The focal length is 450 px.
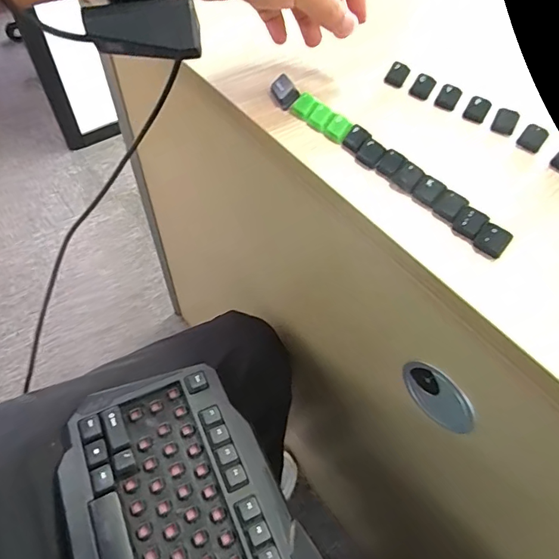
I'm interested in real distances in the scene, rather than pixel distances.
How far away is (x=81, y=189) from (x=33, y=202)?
0.139 m

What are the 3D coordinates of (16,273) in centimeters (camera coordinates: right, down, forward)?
(-67.9, -1.6, 115.9)

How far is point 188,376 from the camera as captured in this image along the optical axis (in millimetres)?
433

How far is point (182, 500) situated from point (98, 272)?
935 millimetres

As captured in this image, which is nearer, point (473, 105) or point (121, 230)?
point (473, 105)

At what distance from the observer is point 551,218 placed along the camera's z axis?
1.013ft

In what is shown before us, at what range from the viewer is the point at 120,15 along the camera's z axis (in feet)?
0.920

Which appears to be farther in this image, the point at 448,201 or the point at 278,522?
the point at 278,522

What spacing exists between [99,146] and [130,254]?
49.1 centimetres

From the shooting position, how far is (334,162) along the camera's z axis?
0.334 meters

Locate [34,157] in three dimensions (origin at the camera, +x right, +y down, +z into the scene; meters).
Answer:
(-0.797, -0.396, 1.456)

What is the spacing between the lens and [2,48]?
177.6 centimetres

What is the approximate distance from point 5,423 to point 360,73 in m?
0.453

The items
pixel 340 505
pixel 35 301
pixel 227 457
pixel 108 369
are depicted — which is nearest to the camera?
pixel 227 457

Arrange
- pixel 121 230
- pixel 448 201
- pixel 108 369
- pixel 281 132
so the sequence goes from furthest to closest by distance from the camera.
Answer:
pixel 121 230, pixel 108 369, pixel 281 132, pixel 448 201

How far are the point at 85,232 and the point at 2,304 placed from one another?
0.292 metres

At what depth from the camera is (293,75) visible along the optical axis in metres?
0.388

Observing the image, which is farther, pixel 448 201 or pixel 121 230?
pixel 121 230

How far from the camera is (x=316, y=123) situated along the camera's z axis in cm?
34.7

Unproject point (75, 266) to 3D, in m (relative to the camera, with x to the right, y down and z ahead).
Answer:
(-0.547, -0.036, 1.205)

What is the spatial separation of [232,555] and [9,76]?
1.980 m

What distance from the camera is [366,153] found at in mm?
326

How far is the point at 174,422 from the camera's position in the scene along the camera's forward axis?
0.413 meters
